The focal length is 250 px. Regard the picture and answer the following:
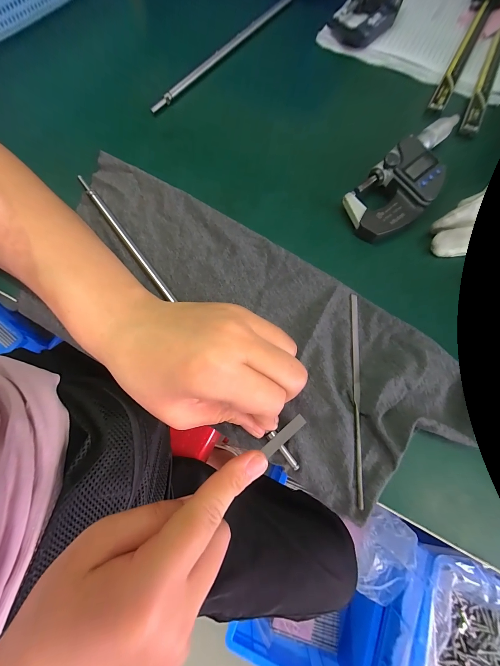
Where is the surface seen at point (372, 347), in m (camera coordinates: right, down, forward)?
(0.089, 0.011, 0.184)

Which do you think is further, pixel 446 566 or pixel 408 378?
pixel 446 566

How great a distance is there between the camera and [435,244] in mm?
203

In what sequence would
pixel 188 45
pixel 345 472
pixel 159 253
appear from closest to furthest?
1. pixel 345 472
2. pixel 159 253
3. pixel 188 45

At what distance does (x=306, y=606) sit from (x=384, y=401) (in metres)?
0.333

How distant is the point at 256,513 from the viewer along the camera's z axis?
366 mm

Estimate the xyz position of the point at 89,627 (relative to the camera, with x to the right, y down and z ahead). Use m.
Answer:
(-0.062, 0.115, 0.099)

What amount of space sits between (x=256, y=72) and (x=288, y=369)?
0.407 meters

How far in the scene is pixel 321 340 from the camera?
0.178 meters

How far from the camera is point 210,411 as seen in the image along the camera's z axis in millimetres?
146

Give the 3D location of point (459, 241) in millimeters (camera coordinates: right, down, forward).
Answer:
(166, -72, 201)

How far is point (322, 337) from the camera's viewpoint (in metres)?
0.180

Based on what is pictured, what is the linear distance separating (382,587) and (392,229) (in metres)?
0.625

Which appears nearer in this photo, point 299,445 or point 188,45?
point 299,445

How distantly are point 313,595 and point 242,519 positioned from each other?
0.116 meters

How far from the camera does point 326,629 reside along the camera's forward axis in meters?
0.590

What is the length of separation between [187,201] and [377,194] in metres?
0.169

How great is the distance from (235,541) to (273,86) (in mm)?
620

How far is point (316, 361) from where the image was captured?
0.569 feet

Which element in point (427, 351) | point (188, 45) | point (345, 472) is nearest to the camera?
point (345, 472)

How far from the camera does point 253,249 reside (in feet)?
0.661

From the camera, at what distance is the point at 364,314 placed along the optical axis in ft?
0.626
